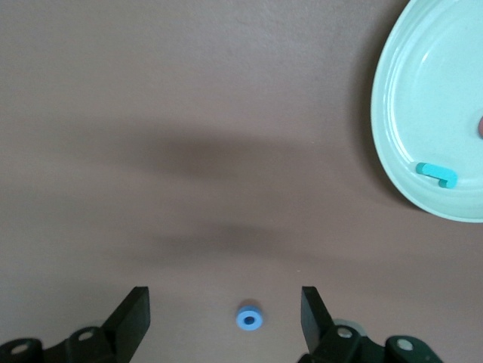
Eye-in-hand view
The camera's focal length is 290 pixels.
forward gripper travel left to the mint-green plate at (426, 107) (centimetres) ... 6.2
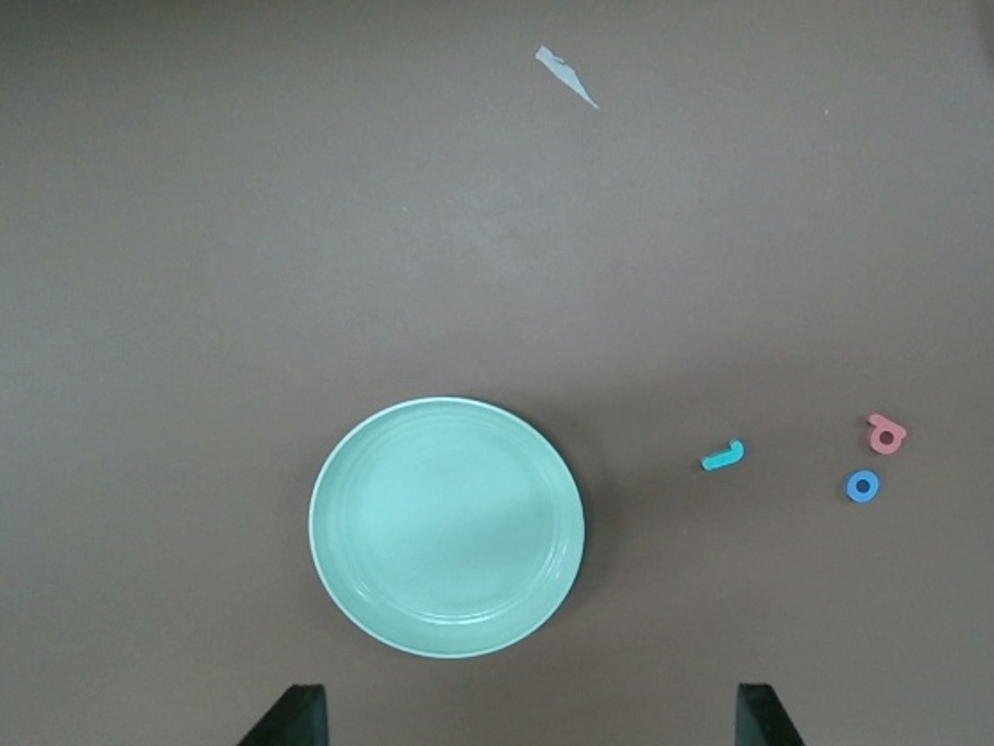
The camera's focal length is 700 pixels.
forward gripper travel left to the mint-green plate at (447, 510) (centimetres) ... 35.3
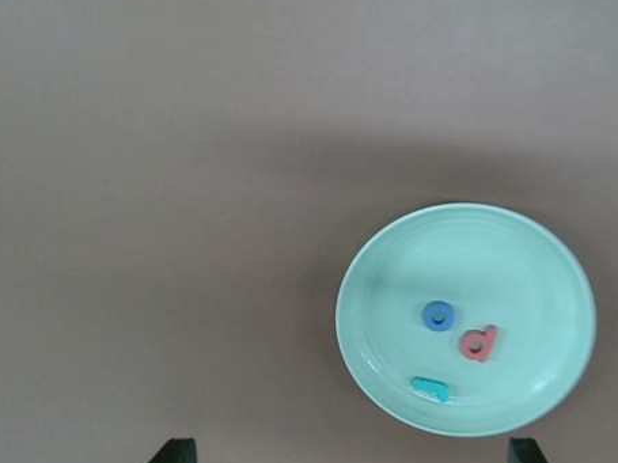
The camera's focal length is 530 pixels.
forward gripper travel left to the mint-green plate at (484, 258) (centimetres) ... 25.0
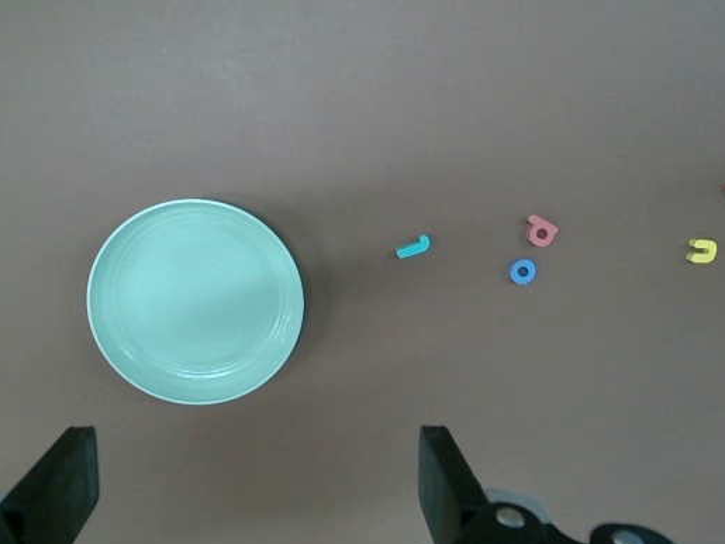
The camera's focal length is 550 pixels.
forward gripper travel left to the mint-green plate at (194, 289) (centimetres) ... 35.3
